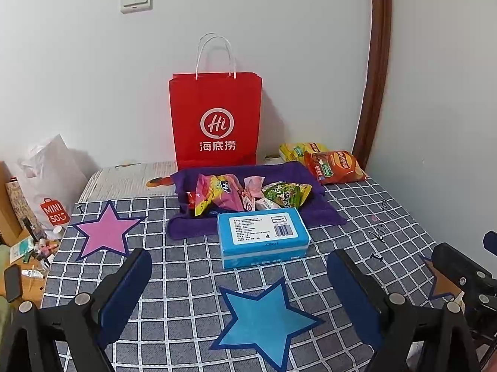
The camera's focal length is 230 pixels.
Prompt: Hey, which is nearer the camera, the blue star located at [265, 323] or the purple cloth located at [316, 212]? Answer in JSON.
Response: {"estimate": "blue star"}

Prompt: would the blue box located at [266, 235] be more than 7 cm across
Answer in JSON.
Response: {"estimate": true}

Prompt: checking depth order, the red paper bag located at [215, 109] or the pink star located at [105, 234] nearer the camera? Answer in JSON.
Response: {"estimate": "pink star"}

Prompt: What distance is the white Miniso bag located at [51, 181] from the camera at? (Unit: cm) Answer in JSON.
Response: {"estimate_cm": 48.4}

